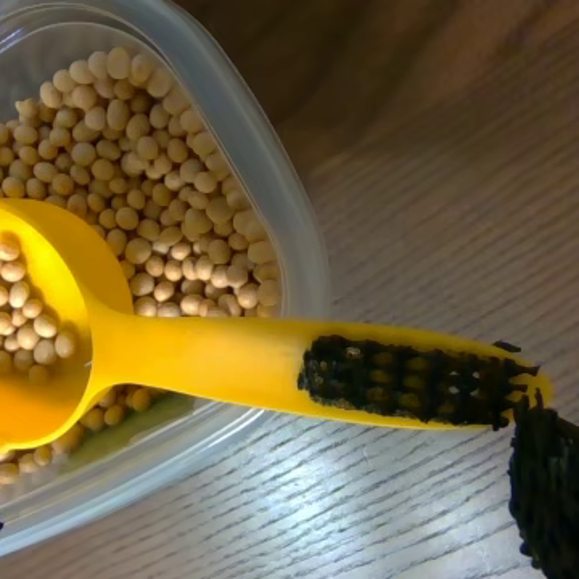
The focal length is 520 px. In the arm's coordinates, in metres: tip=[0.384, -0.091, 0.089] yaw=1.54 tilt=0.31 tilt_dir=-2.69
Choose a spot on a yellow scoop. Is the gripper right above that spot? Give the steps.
Yellow scoop: pixel (217, 359)
Spot straight below the gripper: (252, 412)
Gap right in the picture: about -0.007 m
Gap up in the picture: about 0.015 m
Picture right, in the arm's axes = (cos(yaw), sin(yaw)) = (cos(1.54), sin(1.54)) = (0.031, 1.000)
Picture up, in the arm's axes = (-sin(yaw), cos(yaw)) = (-1.000, 0.031)
Move = gap right * picture right + gap up * picture up = -0.007 * (0.031, 1.000) + 0.015 * (-1.000, 0.031) = (-0.015, -0.007) m
New position = tip + move = (0.384, -0.091) + (-0.015, -0.007) = (0.369, -0.098) m
Distance to move = sqrt((-0.015)^2 + (-0.007)^2) = 0.017 m
Lined up (within 0.02 m)? 0.017 < 0.02, so yes
